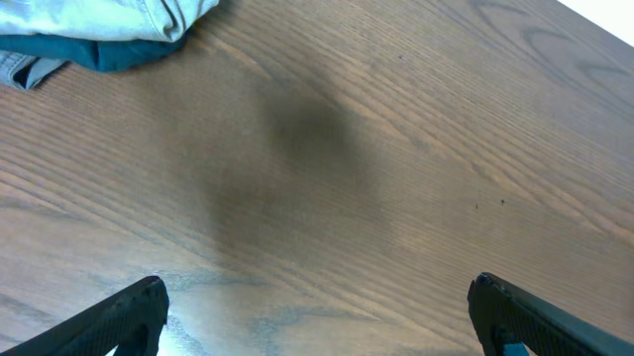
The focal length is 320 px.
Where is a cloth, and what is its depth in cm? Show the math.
Pixel: (25, 69)
Edge pixels: (27, 88), (32, 57)
Span in pixels = √((32 − 27)² + (88 − 57)²) = 31 px
True span ≈ 2.4 cm
Depth = focal length × true span / span in pixels = 320 × 2.4 / 31 = 24.8 cm
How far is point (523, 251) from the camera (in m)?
0.357
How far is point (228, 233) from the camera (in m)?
0.271
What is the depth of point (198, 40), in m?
0.307
